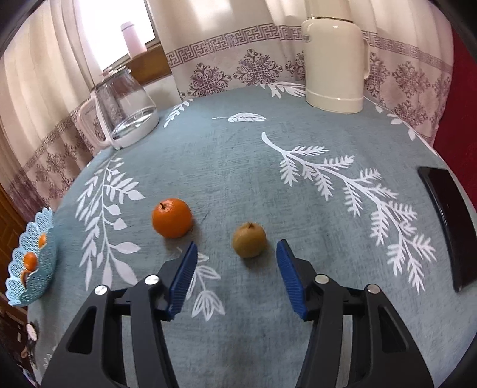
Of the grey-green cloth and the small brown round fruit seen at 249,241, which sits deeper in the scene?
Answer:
grey-green cloth
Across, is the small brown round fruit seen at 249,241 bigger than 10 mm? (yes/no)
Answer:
yes
